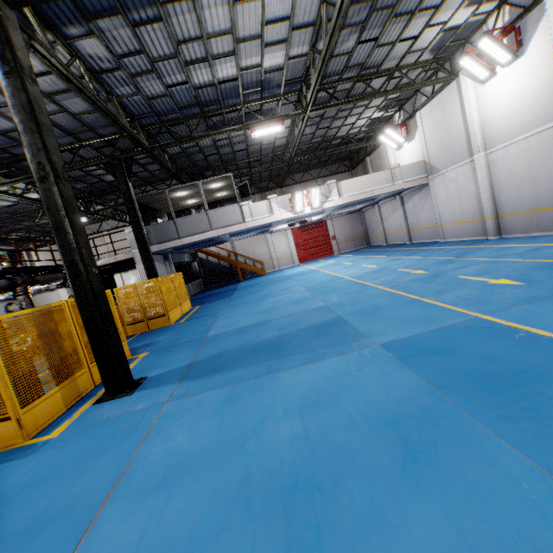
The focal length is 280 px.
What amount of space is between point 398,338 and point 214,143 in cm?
1557

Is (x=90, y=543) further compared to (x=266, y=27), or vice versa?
(x=266, y=27)

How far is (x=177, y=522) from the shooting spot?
253cm

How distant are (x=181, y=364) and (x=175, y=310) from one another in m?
7.60

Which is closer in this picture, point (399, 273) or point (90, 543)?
point (90, 543)

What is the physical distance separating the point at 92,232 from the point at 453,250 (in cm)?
3059

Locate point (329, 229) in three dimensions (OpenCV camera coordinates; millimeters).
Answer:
(5543, -4912, 28844)

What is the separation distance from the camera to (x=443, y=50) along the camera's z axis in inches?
510

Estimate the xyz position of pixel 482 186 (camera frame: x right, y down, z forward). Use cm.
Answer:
(989, -433, 1327)

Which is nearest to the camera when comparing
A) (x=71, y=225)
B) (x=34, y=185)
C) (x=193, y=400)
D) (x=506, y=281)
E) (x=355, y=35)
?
(x=193, y=400)

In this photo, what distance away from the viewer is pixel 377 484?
240 cm

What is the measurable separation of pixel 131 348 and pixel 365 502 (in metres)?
9.77

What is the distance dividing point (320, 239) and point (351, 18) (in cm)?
2033

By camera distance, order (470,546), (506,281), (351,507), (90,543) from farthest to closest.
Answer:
(506,281) → (90,543) → (351,507) → (470,546)

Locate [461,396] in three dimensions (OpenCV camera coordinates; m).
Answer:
(2.16, 1.39, 3.22)

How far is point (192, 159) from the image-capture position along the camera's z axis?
18125 millimetres

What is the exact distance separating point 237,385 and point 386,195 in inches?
709

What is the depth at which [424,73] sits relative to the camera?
1471 cm

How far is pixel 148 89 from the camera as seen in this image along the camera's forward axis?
412 inches

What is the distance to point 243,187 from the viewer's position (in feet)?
92.2

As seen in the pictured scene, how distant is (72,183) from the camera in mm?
17094

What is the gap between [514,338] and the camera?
4.16 metres
